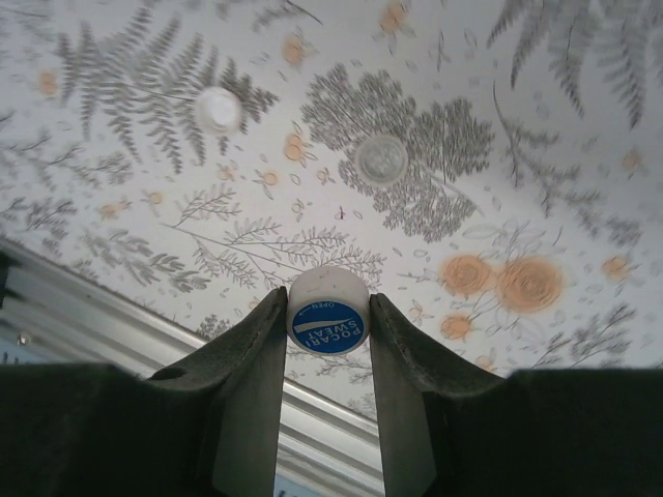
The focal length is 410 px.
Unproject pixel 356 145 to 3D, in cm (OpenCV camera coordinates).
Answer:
(1.5, -6.5, 26.2)

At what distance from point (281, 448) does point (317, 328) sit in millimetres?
253

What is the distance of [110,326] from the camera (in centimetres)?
33.6

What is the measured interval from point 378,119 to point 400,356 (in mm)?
199

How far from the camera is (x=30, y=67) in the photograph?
0.934 feet

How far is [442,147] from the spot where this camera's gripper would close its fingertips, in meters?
0.150

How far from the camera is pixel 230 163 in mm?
279

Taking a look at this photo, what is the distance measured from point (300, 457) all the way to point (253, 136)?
0.261 m

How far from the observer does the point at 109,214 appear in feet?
1.006

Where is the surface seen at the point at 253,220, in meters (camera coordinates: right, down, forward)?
(-0.057, -0.019, 0.288)

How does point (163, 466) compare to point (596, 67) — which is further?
point (596, 67)

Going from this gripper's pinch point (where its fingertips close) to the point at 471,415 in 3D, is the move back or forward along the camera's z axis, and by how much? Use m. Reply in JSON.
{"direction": "back", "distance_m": 0.102}

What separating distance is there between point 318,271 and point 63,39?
268 millimetres

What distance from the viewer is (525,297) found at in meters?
0.271

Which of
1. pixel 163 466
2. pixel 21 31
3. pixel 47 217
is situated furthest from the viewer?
pixel 47 217

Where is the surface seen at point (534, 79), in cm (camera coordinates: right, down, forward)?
(11.7, -9.8, 23.5)

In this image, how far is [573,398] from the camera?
0.033 metres

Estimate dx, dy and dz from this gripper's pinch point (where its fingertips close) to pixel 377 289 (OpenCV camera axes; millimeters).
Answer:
(33, 11, 138)

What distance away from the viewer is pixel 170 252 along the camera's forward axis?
307mm

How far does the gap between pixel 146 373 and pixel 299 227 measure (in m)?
0.190

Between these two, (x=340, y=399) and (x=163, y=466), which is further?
(x=340, y=399)

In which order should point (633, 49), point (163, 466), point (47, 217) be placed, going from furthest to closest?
point (47, 217)
point (633, 49)
point (163, 466)

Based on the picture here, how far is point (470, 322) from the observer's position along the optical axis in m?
0.282

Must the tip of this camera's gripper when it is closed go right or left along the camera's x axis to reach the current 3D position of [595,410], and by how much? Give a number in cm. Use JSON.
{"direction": "right", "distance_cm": 2.3}

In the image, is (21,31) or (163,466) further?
(21,31)

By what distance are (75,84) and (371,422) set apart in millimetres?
331

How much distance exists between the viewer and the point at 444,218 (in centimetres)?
26.5
